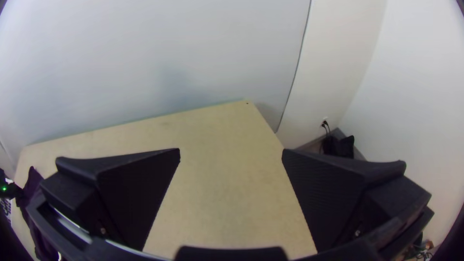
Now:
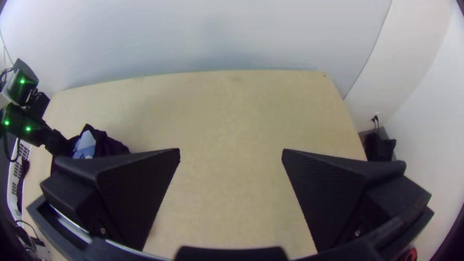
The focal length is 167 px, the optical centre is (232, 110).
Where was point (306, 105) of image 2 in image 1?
[228, 134]
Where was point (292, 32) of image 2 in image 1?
[209, 71]
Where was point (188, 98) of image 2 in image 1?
[128, 146]
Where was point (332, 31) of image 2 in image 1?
[249, 60]
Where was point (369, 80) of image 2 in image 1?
[303, 92]
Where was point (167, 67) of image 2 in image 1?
[111, 119]
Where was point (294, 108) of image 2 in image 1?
[216, 139]
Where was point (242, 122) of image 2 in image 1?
hidden
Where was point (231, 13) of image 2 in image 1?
[153, 66]
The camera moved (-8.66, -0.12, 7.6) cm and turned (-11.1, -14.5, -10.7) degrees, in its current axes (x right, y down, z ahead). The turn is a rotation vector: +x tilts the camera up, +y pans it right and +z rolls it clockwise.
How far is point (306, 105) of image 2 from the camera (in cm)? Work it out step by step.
Same point in image 1: (228, 134)
Lens distortion: too large to triangulate
Estimated depth ≈ 40.4 cm
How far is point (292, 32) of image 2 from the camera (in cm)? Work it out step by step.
Same point in image 1: (209, 71)
Lens distortion: too large to triangulate
Estimated depth ≈ 44.6 cm
